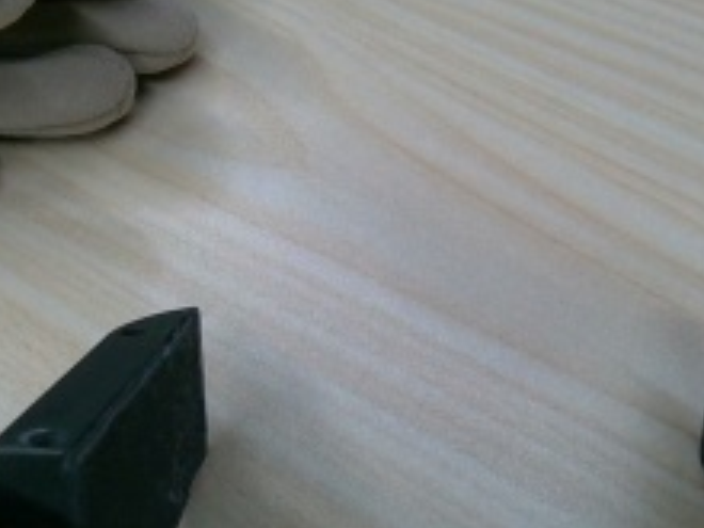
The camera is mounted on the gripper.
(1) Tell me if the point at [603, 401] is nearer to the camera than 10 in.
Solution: Yes.
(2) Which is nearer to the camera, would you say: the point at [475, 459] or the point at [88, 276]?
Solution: I'd say the point at [475, 459].
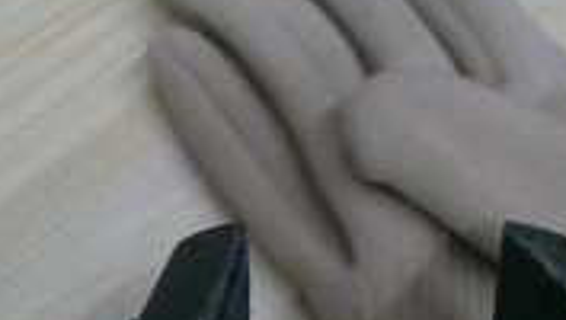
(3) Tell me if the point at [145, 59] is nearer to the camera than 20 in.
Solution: Yes.
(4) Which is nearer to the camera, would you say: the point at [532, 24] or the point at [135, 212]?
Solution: I'd say the point at [135, 212].
